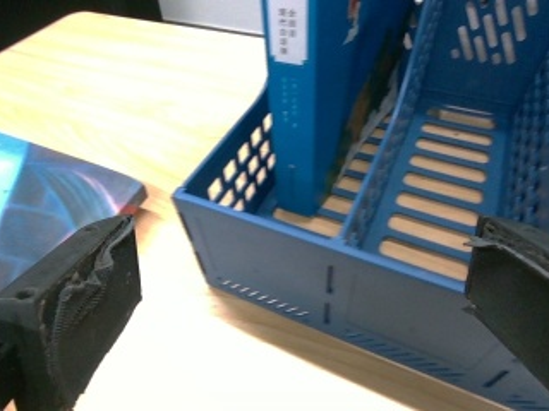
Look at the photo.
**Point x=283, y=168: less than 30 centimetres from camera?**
yes

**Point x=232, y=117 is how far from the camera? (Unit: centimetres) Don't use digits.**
thirty-seven centimetres

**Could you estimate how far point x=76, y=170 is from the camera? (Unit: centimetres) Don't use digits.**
twenty-eight centimetres

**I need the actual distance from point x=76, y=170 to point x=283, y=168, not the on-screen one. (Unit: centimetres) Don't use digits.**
sixteen centimetres

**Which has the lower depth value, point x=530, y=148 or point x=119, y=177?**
point x=530, y=148

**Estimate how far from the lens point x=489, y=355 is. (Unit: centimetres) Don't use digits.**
sixteen centimetres

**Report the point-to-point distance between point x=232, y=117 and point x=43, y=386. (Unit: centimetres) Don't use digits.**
thirty-four centimetres

